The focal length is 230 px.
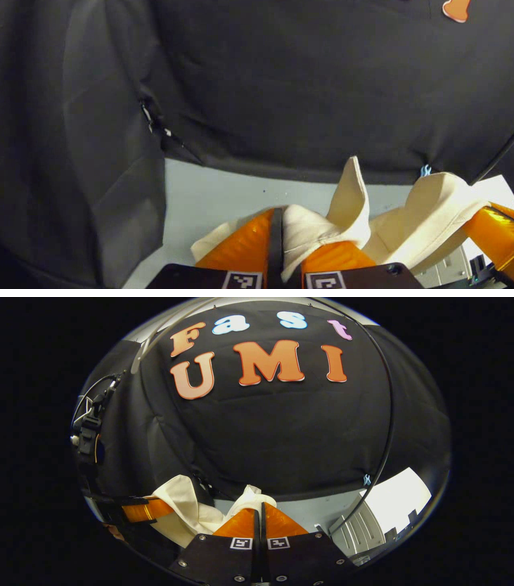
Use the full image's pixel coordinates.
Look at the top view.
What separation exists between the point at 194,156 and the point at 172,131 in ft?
0.576

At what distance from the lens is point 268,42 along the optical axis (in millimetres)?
608

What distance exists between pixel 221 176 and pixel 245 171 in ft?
0.392

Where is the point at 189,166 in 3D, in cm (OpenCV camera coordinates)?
(-33.5, 13.0, 108.4)

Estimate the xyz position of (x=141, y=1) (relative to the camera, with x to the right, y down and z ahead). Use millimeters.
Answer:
(-420, -520, 542)

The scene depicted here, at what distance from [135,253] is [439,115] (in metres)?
1.411

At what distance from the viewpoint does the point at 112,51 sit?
22.70 inches

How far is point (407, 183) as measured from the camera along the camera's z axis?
42.37 inches

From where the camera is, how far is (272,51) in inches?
24.83

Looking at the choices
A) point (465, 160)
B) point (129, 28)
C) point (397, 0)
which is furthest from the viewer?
point (465, 160)

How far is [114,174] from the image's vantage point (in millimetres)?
687

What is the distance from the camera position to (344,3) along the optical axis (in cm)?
48.1

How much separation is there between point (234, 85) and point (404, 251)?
28.42 inches

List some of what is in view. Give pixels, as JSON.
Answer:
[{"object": "cream shirt", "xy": [397, 220]}]

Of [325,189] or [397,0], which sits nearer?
[397,0]

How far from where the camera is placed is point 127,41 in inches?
24.16

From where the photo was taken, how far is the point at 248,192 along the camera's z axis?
1.023 metres

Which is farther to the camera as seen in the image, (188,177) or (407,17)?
(188,177)
